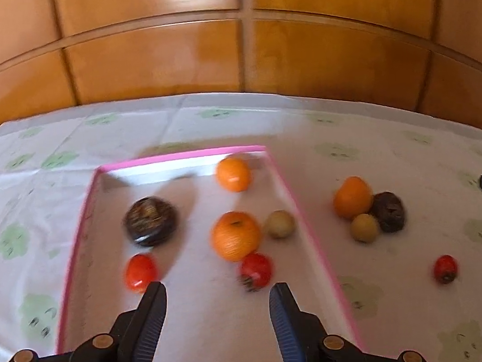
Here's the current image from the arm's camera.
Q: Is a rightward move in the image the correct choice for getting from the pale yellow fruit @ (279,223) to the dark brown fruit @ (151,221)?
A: No
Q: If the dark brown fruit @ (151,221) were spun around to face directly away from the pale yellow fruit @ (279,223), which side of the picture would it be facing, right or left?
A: Left
